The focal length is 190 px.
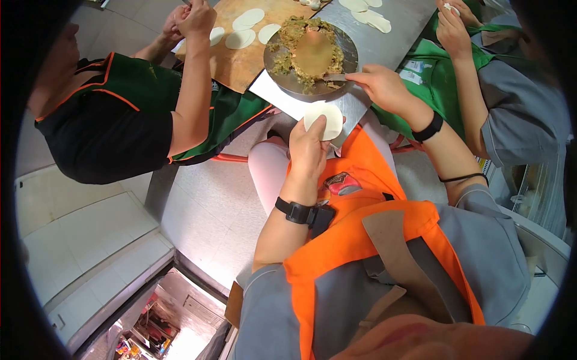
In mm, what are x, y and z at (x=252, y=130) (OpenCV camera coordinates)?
(-265, -342, 1064)

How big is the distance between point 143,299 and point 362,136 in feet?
5.710

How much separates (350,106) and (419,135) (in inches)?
7.56

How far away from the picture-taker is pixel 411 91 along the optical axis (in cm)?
41.7

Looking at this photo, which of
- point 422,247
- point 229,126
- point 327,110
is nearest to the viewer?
point 422,247

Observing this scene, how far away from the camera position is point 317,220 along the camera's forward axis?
1.102 feet

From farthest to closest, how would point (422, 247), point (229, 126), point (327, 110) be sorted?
point (229, 126), point (327, 110), point (422, 247)

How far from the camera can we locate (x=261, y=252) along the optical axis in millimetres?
342

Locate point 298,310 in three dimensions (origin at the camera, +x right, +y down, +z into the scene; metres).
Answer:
(0.002, 0.143, 0.178)

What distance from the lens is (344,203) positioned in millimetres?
420

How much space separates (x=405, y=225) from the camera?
8.81 inches

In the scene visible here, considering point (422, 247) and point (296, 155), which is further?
point (296, 155)

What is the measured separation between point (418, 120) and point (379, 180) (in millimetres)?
238

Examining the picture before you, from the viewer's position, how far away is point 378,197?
426 mm

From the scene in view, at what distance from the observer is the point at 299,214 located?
13.14 inches

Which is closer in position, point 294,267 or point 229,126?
point 294,267

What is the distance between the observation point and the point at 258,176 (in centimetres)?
61.1

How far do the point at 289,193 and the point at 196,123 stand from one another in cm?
23.7

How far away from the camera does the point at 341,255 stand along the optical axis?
8.92 inches

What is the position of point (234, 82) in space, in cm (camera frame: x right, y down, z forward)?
(-16.4, -27.7, 41.6)

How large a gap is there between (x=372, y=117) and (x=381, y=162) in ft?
0.492

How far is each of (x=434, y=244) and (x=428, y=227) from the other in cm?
2.7
